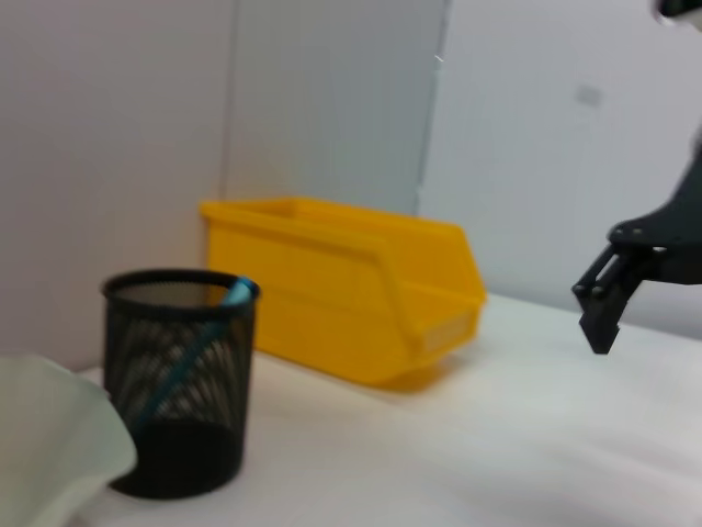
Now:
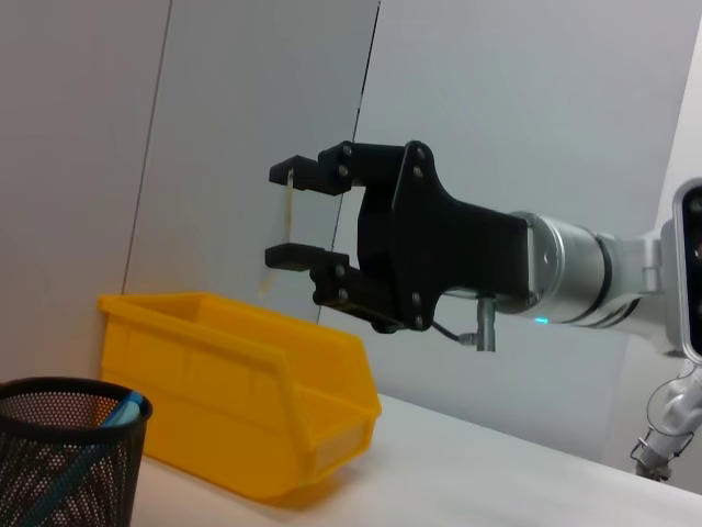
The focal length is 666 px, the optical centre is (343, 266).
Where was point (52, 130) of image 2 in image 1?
[136, 32]
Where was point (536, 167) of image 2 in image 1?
[645, 33]
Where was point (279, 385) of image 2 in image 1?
[380, 273]
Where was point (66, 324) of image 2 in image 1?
[172, 229]
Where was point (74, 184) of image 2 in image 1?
[163, 89]
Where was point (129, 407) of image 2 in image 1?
[240, 289]
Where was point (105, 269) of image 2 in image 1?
[202, 174]
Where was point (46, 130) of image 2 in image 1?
[131, 32]
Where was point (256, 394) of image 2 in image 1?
[358, 284]
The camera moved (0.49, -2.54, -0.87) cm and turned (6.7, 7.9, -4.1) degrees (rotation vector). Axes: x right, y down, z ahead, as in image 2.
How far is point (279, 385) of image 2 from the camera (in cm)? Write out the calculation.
Same point in image 1: (380, 273)
Lens distortion: small
Without the rotation = (380, 273) rotated by (-6.7, -7.9, 4.1) degrees = (284, 351)
Disparity in y = 351 - 385 = -34 px
Pixels from centre = 351 - 266 = 85 px
Depth = (focal length · move down - pixels from centre · move ahead) / disparity = (666 · (-2.54) - 85 · (-0.87)) / (-34) = (-1691.64 - (-73.95)) / (-34) = -1617.69 / (-34) = 47.6 cm
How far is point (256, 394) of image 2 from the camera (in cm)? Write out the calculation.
Same point in image 1: (358, 284)
Lens distortion: small
Without the rotation = (358, 284) rotated by (-6.7, -7.9, 4.1) degrees = (261, 361)
Disparity in y = 361 - 394 = -33 px
Pixels from centre = 361 - 266 = 95 px
Depth = (focal length · move down - pixels from centre · move ahead) / disparity = (666 · (-2.54) - 95 · (-0.87)) / (-33) = (-1691.64 - (-82.65)) / (-33) = -1608.99 / (-33) = 48.8 cm
